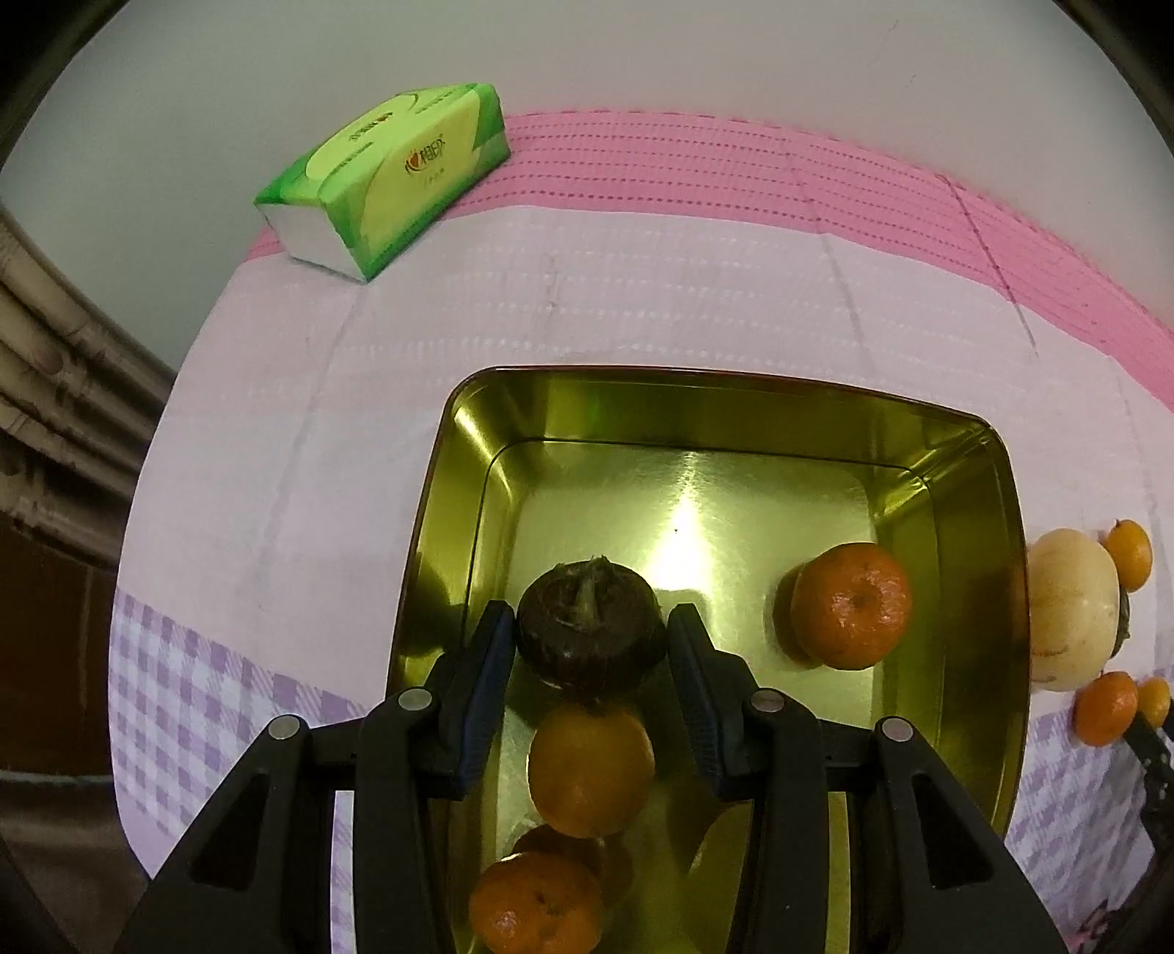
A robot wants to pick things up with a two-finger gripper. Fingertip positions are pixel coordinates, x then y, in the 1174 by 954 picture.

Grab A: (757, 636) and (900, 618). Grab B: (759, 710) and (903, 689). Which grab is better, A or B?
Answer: A

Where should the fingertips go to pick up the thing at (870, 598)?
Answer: [[817, 521], [843, 702]]

